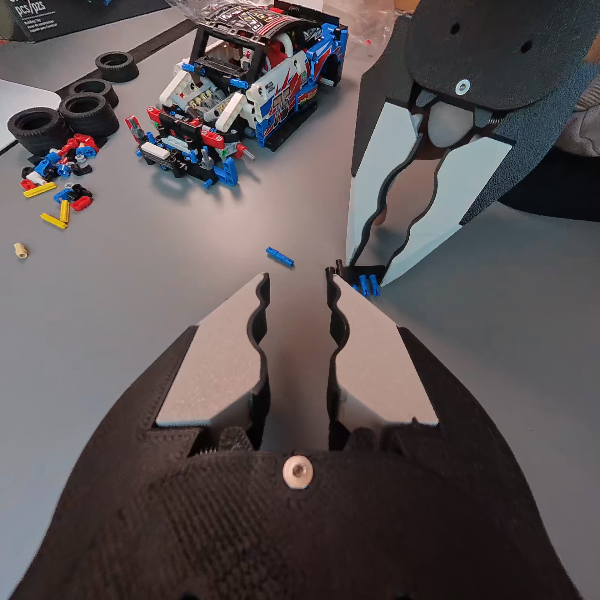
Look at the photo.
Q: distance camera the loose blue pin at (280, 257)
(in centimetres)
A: Approximately 19.7 cm.
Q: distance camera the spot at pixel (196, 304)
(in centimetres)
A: Approximately 18.1 cm.
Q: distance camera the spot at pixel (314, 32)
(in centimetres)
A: Approximately 26.1 cm.
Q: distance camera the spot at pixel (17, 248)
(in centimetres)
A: Approximately 18.9 cm.
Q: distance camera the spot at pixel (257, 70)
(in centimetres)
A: Approximately 22.6 cm.
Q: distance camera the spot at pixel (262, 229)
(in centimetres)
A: Approximately 21.5 cm.
